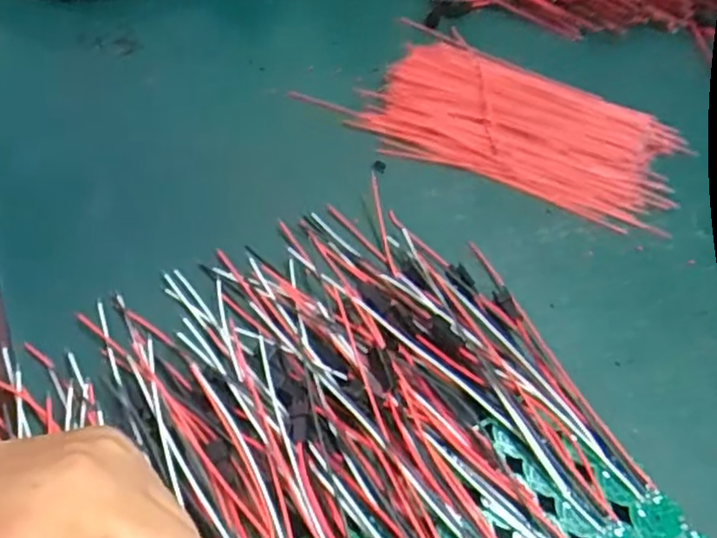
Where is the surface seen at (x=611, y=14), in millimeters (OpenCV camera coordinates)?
(171, -171, 463)

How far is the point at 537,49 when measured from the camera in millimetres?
454

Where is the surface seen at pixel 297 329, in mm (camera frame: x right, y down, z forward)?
(-26, 26, 299)

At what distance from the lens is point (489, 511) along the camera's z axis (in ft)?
0.842

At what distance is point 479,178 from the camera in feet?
1.225

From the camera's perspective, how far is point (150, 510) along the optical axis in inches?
7.62

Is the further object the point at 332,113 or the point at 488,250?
the point at 332,113

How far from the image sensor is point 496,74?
0.411m

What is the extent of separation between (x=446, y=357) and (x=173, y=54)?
267 mm

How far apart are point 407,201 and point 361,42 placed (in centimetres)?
13.4

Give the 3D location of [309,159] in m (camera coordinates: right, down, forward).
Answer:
(-0.026, -0.060, 0.373)

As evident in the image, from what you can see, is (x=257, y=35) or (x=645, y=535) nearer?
(x=645, y=535)

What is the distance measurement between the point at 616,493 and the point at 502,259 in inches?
4.82

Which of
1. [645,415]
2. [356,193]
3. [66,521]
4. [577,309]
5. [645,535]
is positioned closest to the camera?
[66,521]

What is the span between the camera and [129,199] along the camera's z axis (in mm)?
361

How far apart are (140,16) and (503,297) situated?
312 mm

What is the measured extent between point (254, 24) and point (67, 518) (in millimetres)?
345

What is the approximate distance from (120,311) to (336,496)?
0.131m

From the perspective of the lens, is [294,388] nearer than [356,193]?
Yes

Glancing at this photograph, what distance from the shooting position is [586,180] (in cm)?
37.3

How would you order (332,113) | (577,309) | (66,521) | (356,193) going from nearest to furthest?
1. (66,521)
2. (577,309)
3. (356,193)
4. (332,113)

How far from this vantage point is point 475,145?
0.382 meters

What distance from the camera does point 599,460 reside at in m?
0.271
